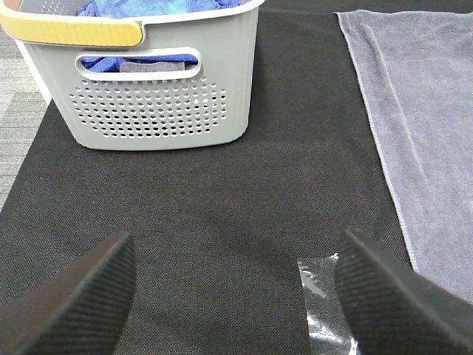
Prompt: Find the gripper displacement, left-right and up-down in the camera view, that aligns it with the yellow handle located at 73,29. Answer in centimetres. Roughly is fine. Reply in plain English.
Response: To face the yellow handle located at 73,29 head-on, the hand should translate 13 cm left and 7 cm up.

